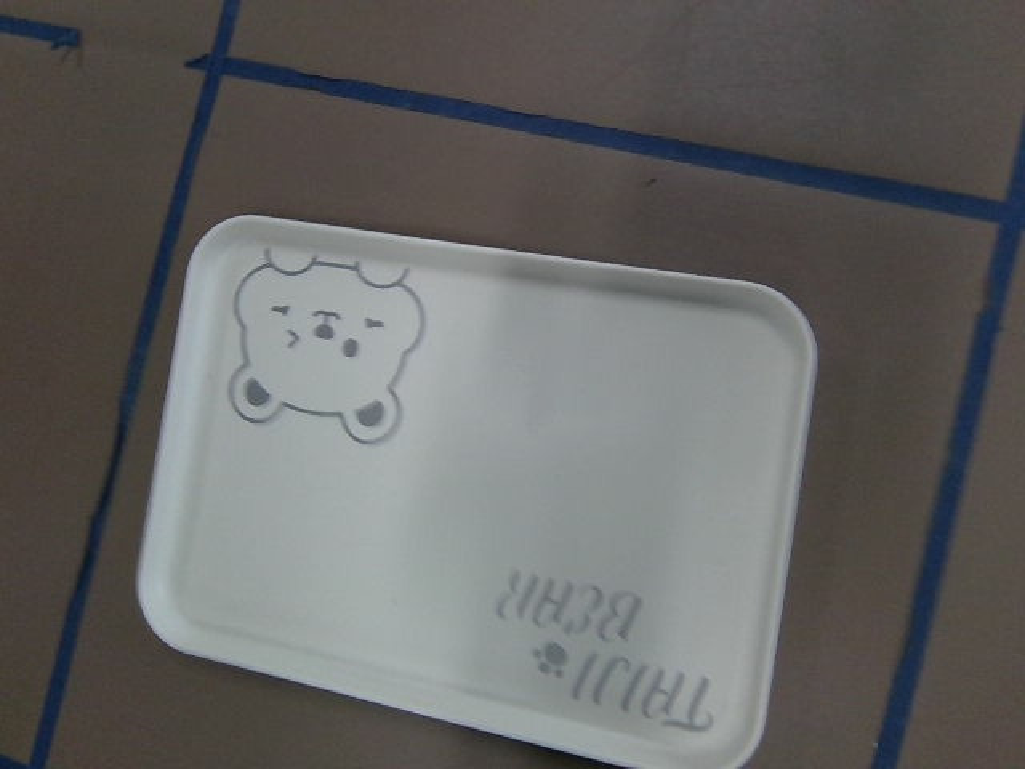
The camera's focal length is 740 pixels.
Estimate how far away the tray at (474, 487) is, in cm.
36.5
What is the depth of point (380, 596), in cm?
36.6
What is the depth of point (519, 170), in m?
0.37
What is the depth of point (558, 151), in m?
0.36
